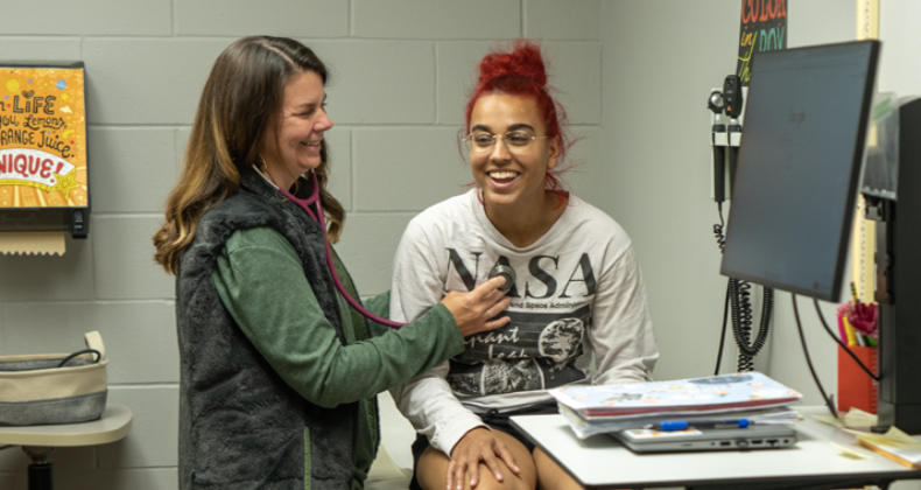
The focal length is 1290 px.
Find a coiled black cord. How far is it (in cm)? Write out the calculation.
Pixel: (743, 312)
Opposite edges: (722, 203), (752, 369)
Apparent size = √((752 − 722)² + (369 − 203)²) = 169 px
Actual size ≈ 32.2 cm
Depth = focal length × actual size / apparent size = 1290 × 32.2 / 169 = 245.8 cm
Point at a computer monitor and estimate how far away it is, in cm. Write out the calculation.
Pixel: (800, 167)
Opposite edges: (777, 288), (823, 46)
Apparent size = √((823 − 777)² + (288 − 46)²) = 246 px
Actual size ≈ 32.3 cm
Depth = focal length × actual size / apparent size = 1290 × 32.3 / 246 = 169.4 cm
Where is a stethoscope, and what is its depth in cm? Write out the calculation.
Pixel: (331, 267)
Opposite edges: (278, 188), (506, 291)
Apparent size = √((506 − 278)² + (291 − 188)²) = 250 px
Actual size ≈ 43.5 cm
Depth = focal length × actual size / apparent size = 1290 × 43.5 / 250 = 224.5 cm
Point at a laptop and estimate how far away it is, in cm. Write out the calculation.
Pixel: (708, 439)
Opposite edges: (617, 439), (794, 436)
Apparent size = √((794 − 617)² + (439 − 436)²) = 177 px
Actual size ≈ 23.1 cm
Depth = focal length × actual size / apparent size = 1290 × 23.1 / 177 = 168.4 cm
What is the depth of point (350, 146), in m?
3.316
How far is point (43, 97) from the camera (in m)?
3.065
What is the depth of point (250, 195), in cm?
208.2
